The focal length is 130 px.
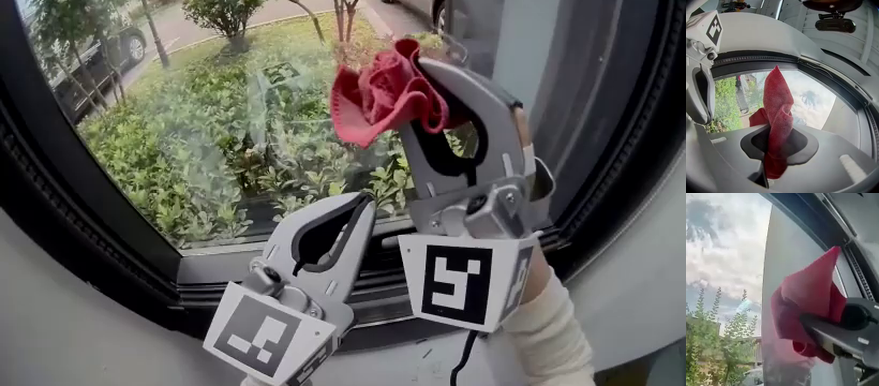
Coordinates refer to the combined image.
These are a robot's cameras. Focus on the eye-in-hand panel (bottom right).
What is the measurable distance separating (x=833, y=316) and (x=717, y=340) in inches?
84.23

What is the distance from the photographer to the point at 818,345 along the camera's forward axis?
0.140m

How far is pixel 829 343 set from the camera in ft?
0.404

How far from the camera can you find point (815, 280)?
0.130 meters

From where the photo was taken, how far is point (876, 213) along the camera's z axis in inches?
23.57

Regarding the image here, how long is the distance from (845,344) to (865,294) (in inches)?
14.60

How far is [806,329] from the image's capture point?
0.470 feet

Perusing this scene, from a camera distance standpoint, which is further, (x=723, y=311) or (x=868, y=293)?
(x=723, y=311)

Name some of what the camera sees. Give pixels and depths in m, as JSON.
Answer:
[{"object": "cloth", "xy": [806, 306], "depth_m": 0.144}]

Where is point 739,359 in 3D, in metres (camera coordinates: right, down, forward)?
(-0.721, 1.053, 1.899)

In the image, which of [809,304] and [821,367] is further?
[821,367]

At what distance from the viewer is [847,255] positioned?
541 mm

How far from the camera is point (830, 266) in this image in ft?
0.397

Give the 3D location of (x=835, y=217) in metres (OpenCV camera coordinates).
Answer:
(0.212, -0.327, 0.538)

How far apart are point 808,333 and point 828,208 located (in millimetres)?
551

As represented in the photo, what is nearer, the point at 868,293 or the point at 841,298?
the point at 841,298

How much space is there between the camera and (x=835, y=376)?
14.36 inches

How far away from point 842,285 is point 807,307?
40.6cm
